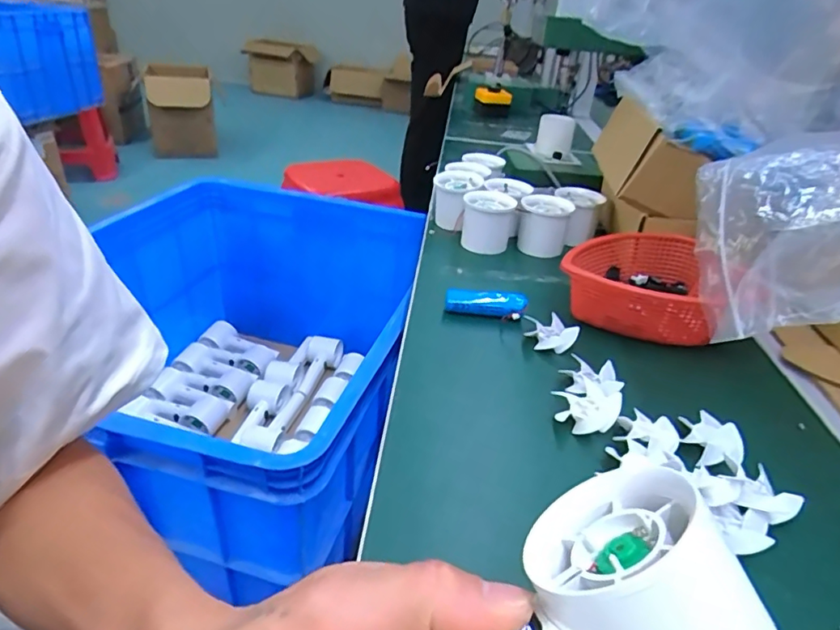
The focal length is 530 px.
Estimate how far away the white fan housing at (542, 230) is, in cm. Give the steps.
Opposite edges: (546, 194), (546, 258)
Real size: about 7.0 cm
Size in the image = 258 - 194 = 64 px
Depth = focal length * real size / size in the image = 530 * 7.0 / 64 = 58.0 cm
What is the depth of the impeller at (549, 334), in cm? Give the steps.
Opposite edges: (524, 333), (579, 333)
Real size: about 4.4 cm
Size in the image = 579 - 524 = 55 px
Depth = focal length * real size / size in the image = 530 * 4.4 / 55 = 42.4 cm
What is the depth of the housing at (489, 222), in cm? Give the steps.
Opposite edges: (488, 190), (488, 255)
Real size: about 7.0 cm
Size in the image = 255 - 190 = 65 px
Depth = focal length * real size / size in the image = 530 * 7.0 / 65 = 57.1 cm
